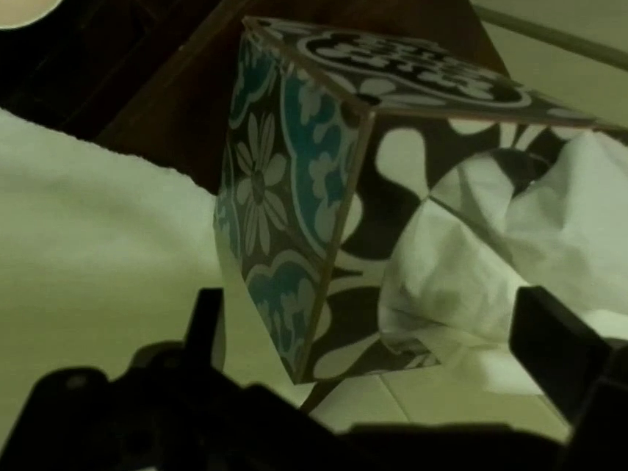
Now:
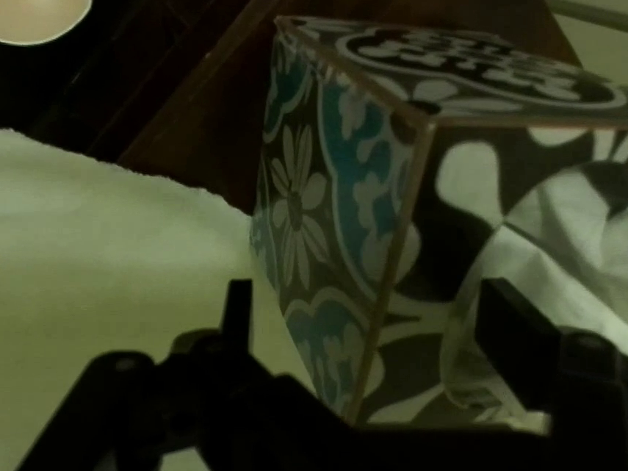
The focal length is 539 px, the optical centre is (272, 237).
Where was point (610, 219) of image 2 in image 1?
[514, 196]
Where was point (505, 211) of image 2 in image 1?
[430, 186]
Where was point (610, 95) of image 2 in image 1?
[518, 97]
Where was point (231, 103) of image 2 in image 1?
[201, 92]
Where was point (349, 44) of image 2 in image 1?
[309, 45]
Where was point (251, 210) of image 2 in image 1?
[216, 190]
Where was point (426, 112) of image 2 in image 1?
[369, 103]
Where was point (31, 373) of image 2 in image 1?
[4, 340]
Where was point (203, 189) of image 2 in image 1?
[173, 169]
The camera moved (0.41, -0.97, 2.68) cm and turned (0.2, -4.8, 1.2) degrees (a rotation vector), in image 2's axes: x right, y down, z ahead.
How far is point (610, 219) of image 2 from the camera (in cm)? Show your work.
In image 1: (514, 196)
Lens distortion: small
With the camera's turn undone = (514, 196) rotated by (-0.2, 4.8, -1.2) degrees = (569, 190)
Disparity in x = 569 − 610 = -41 px
Pixels from centre = 569 − 272 = 297 px
Depth = (focal length × move right − pixels from centre × move ahead) ÷ disparity = (539 × 0.41 − 297 × 2.68) ÷ (-41) = (220.99 − 795.96) ÷ (-41) = -574.97 ÷ (-41) = 14.0 cm
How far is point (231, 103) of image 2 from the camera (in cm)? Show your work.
In image 1: (201, 92)
Lens distortion: small
With the camera's turn undone = (201, 92) rotated by (-0.2, 4.8, -1.2) degrees = (244, 96)
Disparity in x = 244 − 231 = 13 px
Pixels from centre = 244 − 272 = -28 px
Depth = (focal length × move right − pixels from centre × move ahead) ÷ disparity = (539 × 0.41 − (-28) × 2.68) ÷ 13 = (220.99 − (-75.04)) ÷ 13 = 296.03 ÷ 13 = 22.8 cm
